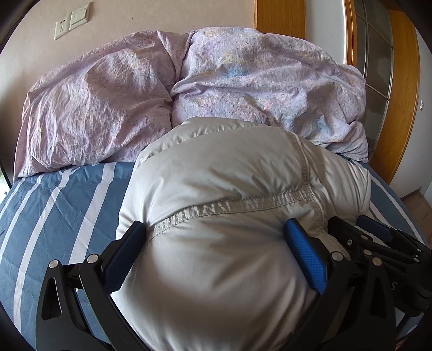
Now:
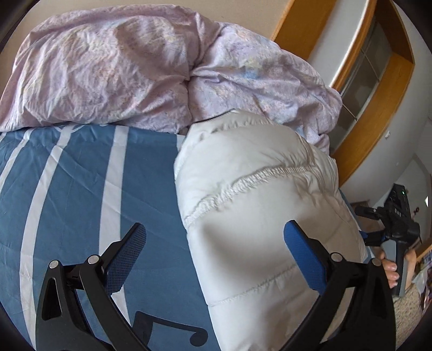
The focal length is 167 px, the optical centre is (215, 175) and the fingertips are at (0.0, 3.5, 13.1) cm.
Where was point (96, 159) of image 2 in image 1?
[82, 197]
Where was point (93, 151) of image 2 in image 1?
[81, 190]
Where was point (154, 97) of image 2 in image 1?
[130, 128]
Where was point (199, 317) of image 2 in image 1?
out of view
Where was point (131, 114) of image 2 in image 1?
[113, 149]
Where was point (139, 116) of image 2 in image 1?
[122, 150]
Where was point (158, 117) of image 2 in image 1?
[139, 147]
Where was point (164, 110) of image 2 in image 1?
[143, 139]
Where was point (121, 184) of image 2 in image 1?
[96, 220]
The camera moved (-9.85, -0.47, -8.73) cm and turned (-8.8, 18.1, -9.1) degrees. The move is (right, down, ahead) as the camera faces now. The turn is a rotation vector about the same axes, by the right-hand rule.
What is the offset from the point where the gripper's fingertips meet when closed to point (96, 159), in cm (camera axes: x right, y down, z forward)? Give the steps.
In image 1: (82, 197)
Lens distortion: too large to triangulate
Depth by eye: about 23.3 cm
Right of the camera: about -20.5 cm
Down from the camera: about -2.7 cm
From the fingertips = (right, down, depth) - fingertips = (-20.5, -2.7, 23.3) - (0.0, 3.5, 13.1) = (-20.5, -6.2, 10.2) cm
Is that point where the fingertips would close? no
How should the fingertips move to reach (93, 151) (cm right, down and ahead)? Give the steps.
In image 1: (81, 190)
Lens distortion: too large to triangulate
Depth by eye: about 24.0 cm
Right of the camera: about -22.1 cm
Down from the camera: about -4.3 cm
From the fingertips = (right, down, depth) - fingertips = (-22.1, -4.3, 24.0) - (0.0, 3.5, 13.1) = (-22.1, -7.8, 10.9) cm
Is that point where the fingertips would close? no
